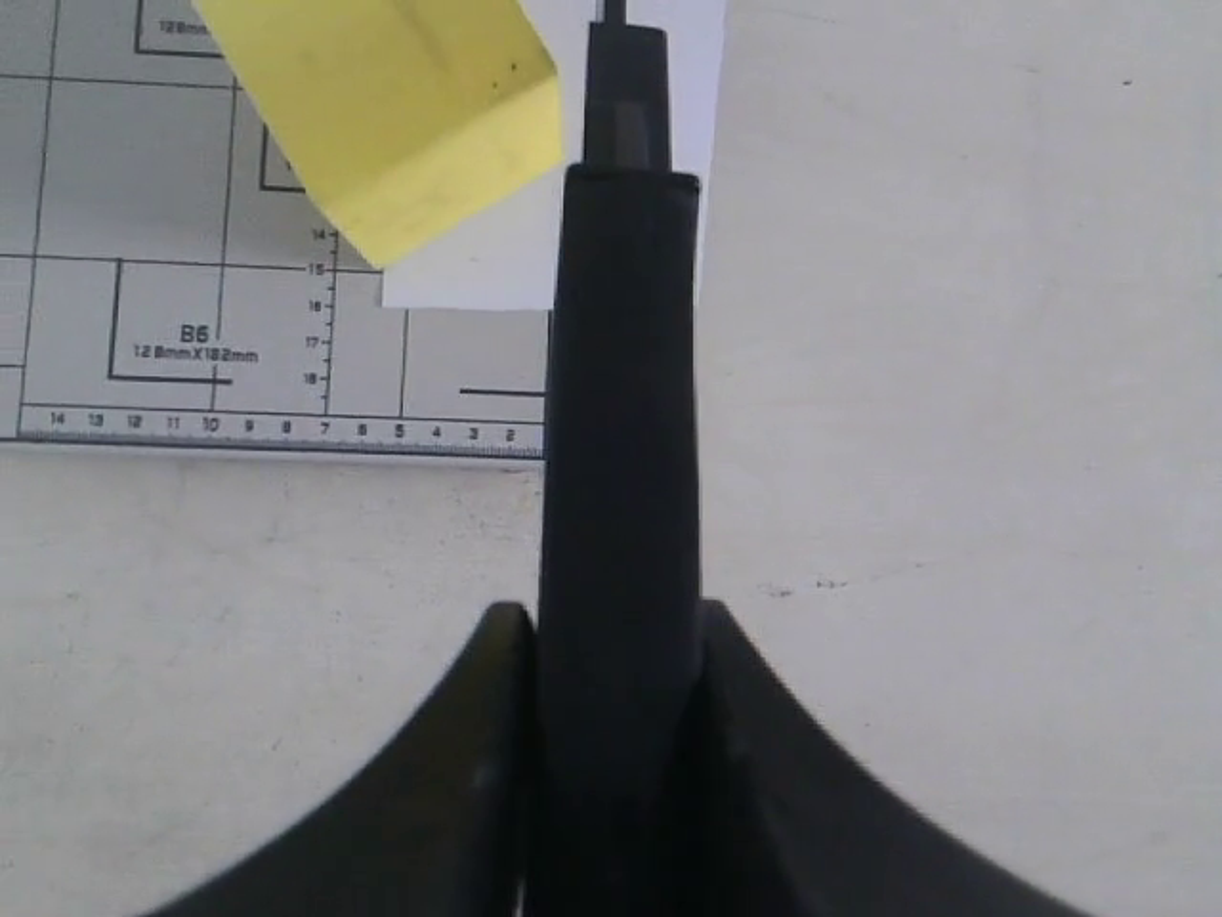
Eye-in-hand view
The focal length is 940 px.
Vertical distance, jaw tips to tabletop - 7 in
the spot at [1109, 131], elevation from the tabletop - 0 in
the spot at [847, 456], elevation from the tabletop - 0 in
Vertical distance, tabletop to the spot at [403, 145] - 4 in
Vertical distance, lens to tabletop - 12 in
